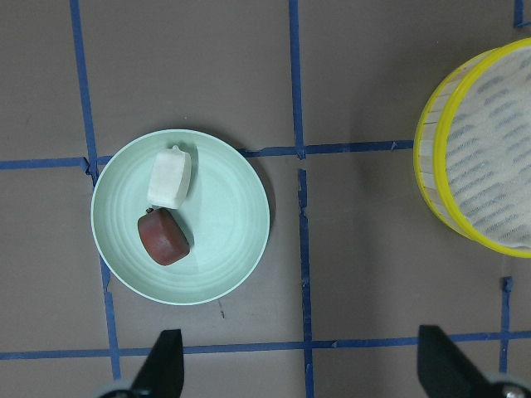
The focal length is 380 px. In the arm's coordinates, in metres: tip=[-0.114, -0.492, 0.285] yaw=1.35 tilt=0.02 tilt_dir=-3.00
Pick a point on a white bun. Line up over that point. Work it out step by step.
White bun: at (168, 177)
Going straight down, the gripper lands at: (281, 224)
Error right in the picture ≈ -0.121 m
Error up in the picture ≈ 0.060 m
Picture right, in the arm's axes = (cos(yaw), sin(yaw)) = (cos(1.35), sin(1.35)) = (0.219, 0.976)
Picture up, in the arm's axes = (-sin(yaw), cos(yaw)) = (-0.976, 0.219)
Move = error right * picture right + error up * picture up = -0.121 * (0.219, 0.976) + 0.060 * (-0.976, 0.219) = (-0.085, -0.105) m
Goal = tip + move = (-0.114, -0.492) + (-0.085, -0.105) = (-0.199, -0.597) m
Distance to move = sqrt((-0.085)^2 + (-0.105)^2) = 0.135 m
Lined up before moving (within 0.02 m)? 0.135 >= 0.02, so no
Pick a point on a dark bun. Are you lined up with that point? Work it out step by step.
Dark bun: at (164, 236)
Going straight down, the gripper lands at: (281, 224)
Error right in the picture ≈ -0.128 m
Error up in the picture ≈ -0.004 m
Picture right, in the arm's axes = (cos(yaw), sin(yaw)) = (cos(1.35), sin(1.35)) = (0.219, 0.976)
Picture up, in the arm's axes = (-sin(yaw), cos(yaw)) = (-0.976, 0.219)
Move = error right * picture right + error up * picture up = -0.128 * (0.219, 0.976) + (-0.004) * (-0.976, 0.219) = (-0.024, -0.126) m
Goal = tip + move = (-0.114, -0.492) + (-0.024, -0.126) = (-0.138, -0.618) m
Distance to move = sqrt((-0.024)^2 + (-0.126)^2) = 0.128 m
Lined up (within 0.02 m)? 0.128 >= 0.02, so no
